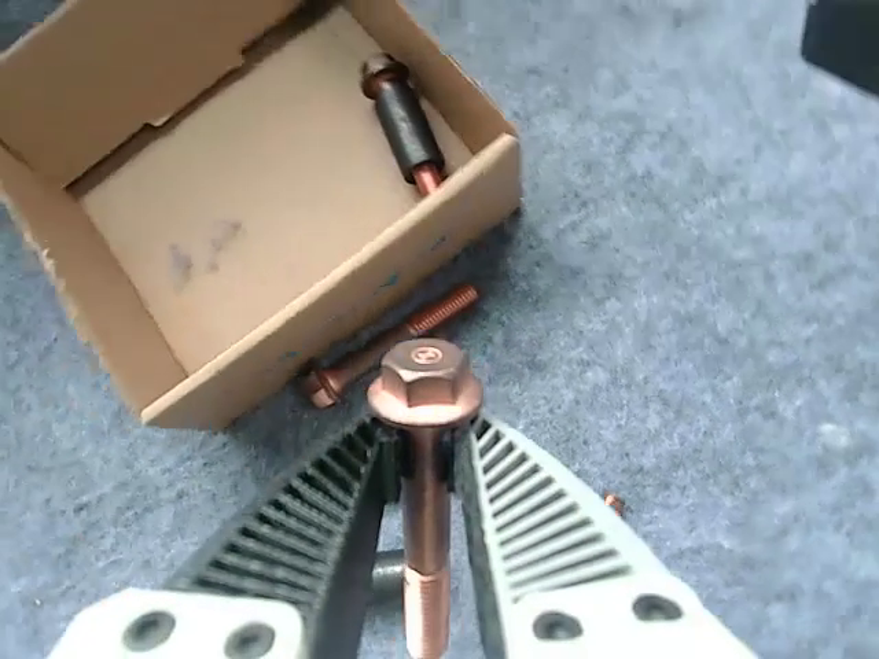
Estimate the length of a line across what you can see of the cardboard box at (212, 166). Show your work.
Physical size ≈ 15.3 cm
Endpoints: (53, 279), (416, 23)
Size in pixels = √((416 - 53)² + (279 - 23)²) = 444 px
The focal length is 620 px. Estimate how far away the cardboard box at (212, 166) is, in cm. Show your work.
Depth = focal length × physical size / size in pixels = 620 × 15.3 / 444 = 21.4 cm
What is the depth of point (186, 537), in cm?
23.8
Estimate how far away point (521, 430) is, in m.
0.228
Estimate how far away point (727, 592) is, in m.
0.207
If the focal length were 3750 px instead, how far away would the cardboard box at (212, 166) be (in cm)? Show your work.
Depth = focal length × physical size / size in pixels = 3750 × 15.3 / 444 = 129.2 cm
